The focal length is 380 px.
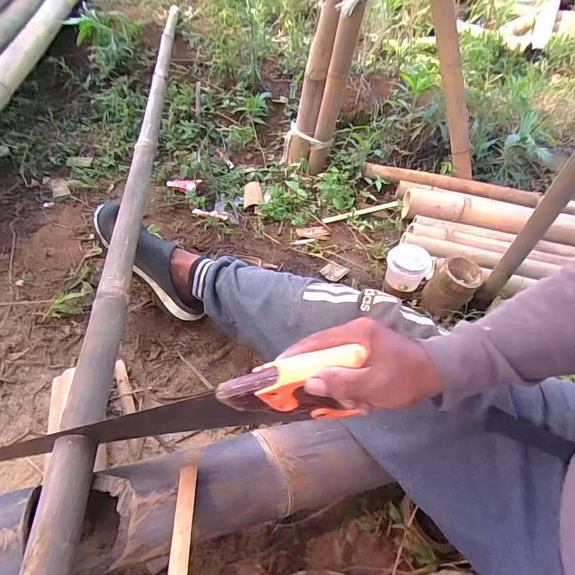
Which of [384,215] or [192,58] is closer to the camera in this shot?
[384,215]

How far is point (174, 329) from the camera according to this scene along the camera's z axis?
0.713m

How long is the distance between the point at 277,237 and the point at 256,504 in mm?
644

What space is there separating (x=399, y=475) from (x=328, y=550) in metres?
0.168

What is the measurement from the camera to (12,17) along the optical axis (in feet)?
3.969

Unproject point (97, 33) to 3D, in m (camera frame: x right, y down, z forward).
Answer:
(-0.649, -0.868, 1.280)

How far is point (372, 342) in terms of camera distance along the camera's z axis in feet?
1.084

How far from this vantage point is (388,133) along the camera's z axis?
1.166 meters

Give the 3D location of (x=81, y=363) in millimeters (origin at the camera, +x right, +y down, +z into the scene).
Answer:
(-246, 91, 452)

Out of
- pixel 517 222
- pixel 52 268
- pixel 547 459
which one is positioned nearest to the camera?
pixel 547 459

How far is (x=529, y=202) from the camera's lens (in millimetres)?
1053

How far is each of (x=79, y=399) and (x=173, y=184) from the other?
0.776m

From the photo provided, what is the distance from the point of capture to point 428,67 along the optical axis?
148.5 cm

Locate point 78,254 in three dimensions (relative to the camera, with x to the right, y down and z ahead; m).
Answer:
(-0.465, -0.074, 0.840)

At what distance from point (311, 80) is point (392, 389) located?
90.8 centimetres

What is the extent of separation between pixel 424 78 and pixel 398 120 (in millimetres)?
133

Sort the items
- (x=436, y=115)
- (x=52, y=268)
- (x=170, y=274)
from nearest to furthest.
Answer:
(x=170, y=274), (x=52, y=268), (x=436, y=115)

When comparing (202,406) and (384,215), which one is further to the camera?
(384,215)

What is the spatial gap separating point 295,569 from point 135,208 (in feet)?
1.982

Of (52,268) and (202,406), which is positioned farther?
(52,268)

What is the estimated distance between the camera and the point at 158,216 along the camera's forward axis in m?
0.977

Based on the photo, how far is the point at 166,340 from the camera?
0.699m

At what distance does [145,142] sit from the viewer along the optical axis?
808mm
